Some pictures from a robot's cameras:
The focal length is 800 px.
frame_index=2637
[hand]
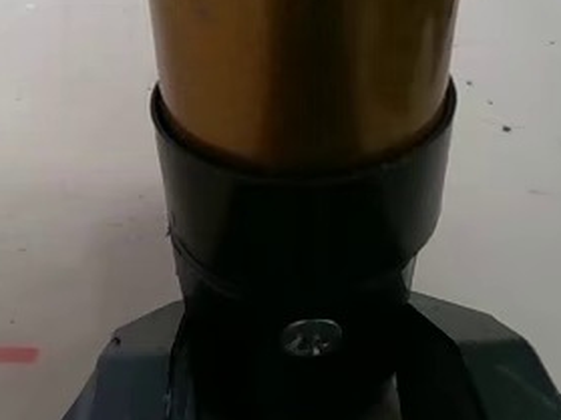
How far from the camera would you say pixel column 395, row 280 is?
Approximately 8.2 cm.
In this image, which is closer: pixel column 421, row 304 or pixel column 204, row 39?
Pixel column 204, row 39.
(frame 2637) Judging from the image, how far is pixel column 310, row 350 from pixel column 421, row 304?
Approximately 1.4 cm.
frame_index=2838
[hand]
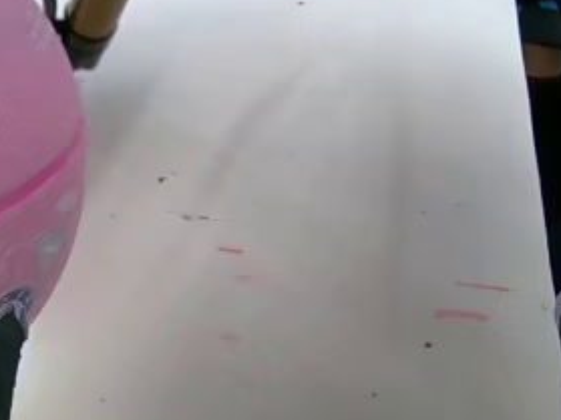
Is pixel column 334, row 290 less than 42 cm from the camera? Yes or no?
Yes.
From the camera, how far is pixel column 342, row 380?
Approximately 29.2 cm.
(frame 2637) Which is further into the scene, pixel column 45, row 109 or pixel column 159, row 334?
Pixel column 45, row 109.
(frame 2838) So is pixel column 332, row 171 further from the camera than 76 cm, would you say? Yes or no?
No.
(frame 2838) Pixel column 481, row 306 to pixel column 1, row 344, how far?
Approximately 26.4 cm.
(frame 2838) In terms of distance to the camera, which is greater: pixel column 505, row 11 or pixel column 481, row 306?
Pixel column 505, row 11.
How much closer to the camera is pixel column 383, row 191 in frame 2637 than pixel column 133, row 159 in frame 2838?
33.8 cm.
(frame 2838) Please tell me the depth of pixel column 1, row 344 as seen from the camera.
Approximately 8.9 cm.
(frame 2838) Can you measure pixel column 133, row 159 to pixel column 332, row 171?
Approximately 10.3 cm.
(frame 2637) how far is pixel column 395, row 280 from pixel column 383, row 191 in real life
Approximately 1.3 cm.
